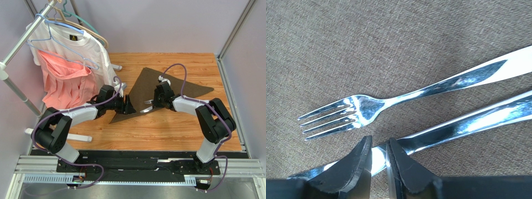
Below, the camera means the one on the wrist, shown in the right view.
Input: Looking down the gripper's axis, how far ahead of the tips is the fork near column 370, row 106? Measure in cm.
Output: 2.0 cm
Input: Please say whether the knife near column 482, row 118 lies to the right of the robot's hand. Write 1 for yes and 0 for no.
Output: 1
